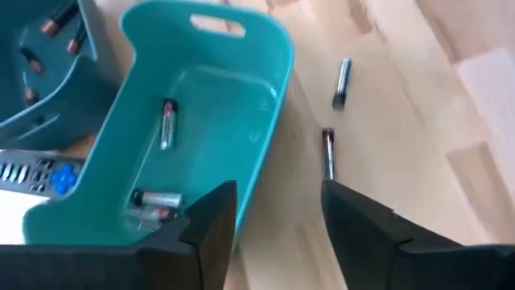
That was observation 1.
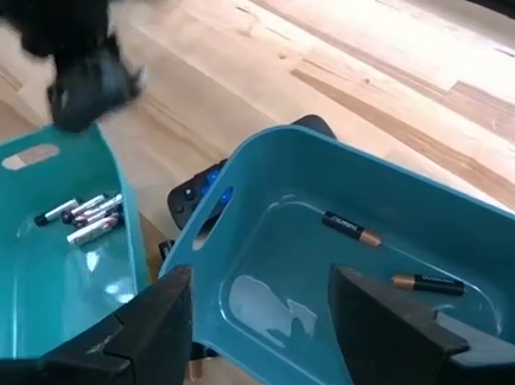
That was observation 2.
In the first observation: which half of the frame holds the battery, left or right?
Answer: left
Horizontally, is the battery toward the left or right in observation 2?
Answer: right
